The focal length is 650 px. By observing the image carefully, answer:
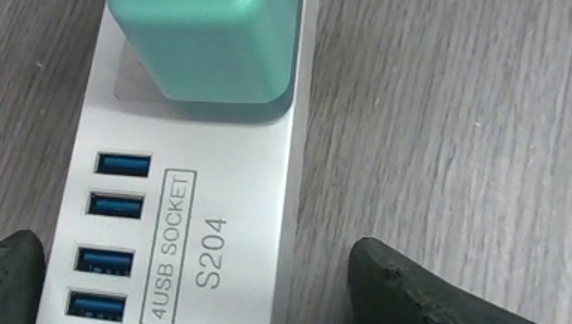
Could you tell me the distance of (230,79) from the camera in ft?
0.380

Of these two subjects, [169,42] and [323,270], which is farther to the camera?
[323,270]

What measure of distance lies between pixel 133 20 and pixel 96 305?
0.203 feet

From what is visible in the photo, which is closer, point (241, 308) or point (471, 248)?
point (241, 308)

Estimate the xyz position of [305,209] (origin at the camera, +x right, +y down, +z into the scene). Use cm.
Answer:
(0.4, 1.2, 16.4)

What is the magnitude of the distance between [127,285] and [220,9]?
2.43 inches

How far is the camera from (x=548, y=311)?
15.1 centimetres

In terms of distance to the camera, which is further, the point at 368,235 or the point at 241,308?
the point at 368,235

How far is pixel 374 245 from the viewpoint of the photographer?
13.9 cm

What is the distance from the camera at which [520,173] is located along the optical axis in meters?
0.163

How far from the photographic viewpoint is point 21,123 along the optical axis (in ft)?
0.585

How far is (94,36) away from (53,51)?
0.013m

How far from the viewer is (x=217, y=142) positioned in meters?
0.138

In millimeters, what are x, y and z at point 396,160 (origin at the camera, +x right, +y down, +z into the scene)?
(27, 0, 167)

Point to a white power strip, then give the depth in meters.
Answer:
(187, 260), 0.129 meters

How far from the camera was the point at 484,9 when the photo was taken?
0.589 ft

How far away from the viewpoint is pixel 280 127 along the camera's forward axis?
5.44 inches

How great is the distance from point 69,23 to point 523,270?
14.1 centimetres
